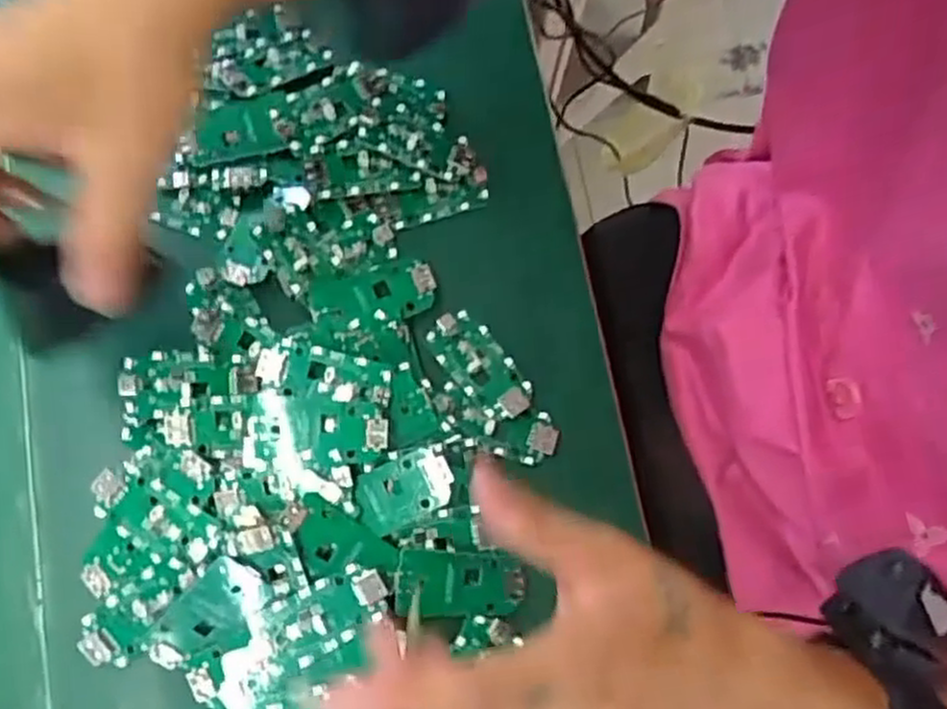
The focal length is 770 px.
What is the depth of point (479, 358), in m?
0.394
